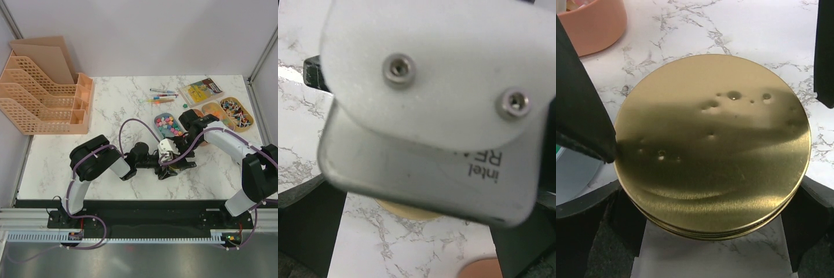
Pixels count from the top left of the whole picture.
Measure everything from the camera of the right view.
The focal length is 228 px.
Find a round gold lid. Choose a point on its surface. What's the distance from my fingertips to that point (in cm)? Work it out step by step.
Where the fingertips would meet: at (714, 168), depth ≈ 14.9 cm
Round gold lid: at (712, 145), depth ≈ 8.9 cm
Forward = object depth - fingertip depth = 8.9 - 14.9 = -6.0 cm
Right of the fingertips ≈ 0.0 cm
Down from the fingertips ≈ -1.6 cm
Total distance = √(forward² + right² + down²) = √((-6.0)² + 0.0² + (-1.6)²) = 6.2 cm
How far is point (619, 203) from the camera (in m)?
0.093
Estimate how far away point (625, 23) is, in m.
0.211
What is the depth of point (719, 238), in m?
0.087
